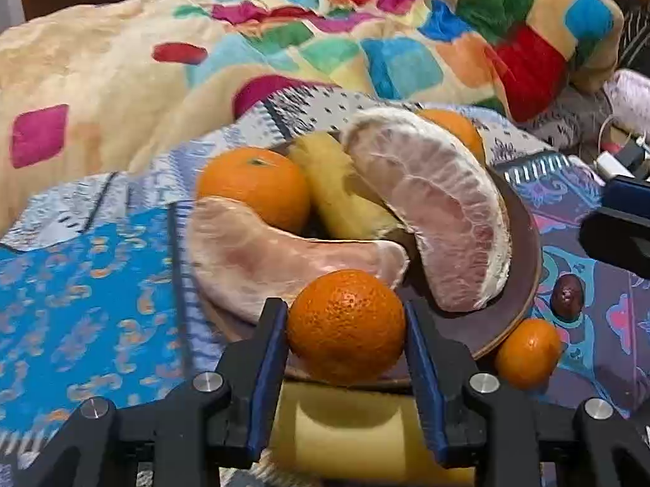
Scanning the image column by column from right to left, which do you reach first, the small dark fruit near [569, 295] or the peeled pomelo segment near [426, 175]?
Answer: The small dark fruit
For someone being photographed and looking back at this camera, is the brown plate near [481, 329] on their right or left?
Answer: Left
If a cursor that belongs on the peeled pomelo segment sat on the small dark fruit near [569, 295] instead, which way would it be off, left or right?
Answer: Right
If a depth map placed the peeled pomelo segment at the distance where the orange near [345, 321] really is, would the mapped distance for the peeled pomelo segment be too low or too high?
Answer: Too low
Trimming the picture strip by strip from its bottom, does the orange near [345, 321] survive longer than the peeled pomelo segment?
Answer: No
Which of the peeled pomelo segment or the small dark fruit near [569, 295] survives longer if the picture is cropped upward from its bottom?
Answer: The peeled pomelo segment
